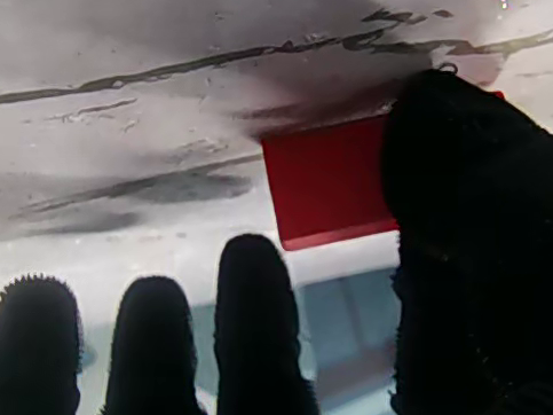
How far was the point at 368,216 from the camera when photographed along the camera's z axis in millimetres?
107

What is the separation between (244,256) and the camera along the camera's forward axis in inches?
5.57

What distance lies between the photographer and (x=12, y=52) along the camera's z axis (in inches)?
2.49

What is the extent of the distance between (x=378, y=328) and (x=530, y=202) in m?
0.923

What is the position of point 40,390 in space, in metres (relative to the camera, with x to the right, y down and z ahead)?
(-0.044, 0.034, 0.121)

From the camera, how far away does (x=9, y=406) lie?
118mm

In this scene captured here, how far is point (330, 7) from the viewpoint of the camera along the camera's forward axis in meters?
0.069

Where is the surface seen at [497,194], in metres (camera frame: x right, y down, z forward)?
(0.026, -0.002, 0.072)

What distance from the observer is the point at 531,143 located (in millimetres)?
76

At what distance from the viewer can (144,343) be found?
0.129 meters

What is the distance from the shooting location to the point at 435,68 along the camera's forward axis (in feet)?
0.308

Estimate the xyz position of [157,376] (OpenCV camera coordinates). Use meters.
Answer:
(-0.023, 0.033, 0.125)

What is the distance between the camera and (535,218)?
2.63 inches
